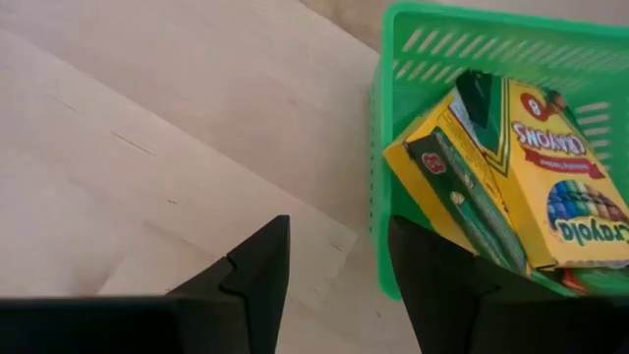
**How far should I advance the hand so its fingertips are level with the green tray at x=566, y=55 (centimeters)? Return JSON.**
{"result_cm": 6.1}

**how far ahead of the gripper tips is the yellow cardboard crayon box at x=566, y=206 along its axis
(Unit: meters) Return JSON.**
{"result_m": 0.028}

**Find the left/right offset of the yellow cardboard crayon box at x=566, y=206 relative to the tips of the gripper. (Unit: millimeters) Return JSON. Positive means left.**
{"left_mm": -99}

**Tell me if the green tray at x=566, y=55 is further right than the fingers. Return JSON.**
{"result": true}

